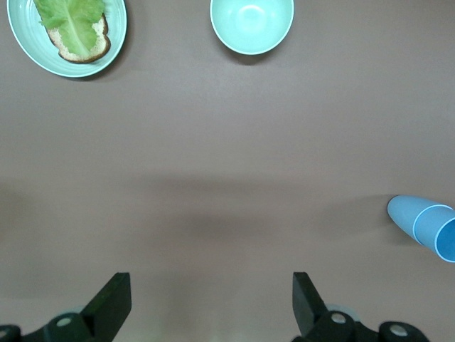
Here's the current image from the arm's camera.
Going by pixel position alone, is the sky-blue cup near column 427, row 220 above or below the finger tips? above
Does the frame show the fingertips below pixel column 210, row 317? no
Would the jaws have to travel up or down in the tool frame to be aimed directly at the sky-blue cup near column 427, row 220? down
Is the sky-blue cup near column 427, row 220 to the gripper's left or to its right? right
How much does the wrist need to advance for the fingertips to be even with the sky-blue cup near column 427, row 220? about 28.2 cm
